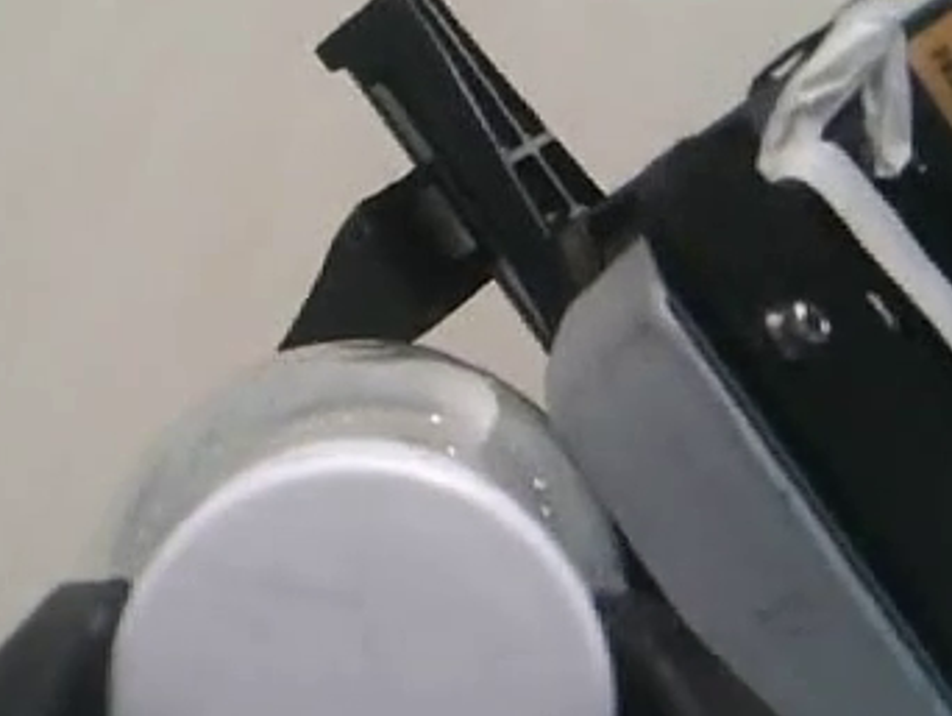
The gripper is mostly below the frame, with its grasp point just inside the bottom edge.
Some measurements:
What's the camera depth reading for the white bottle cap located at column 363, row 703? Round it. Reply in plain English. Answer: The camera is separated from the white bottle cap located at column 363, row 703 by 10 cm.
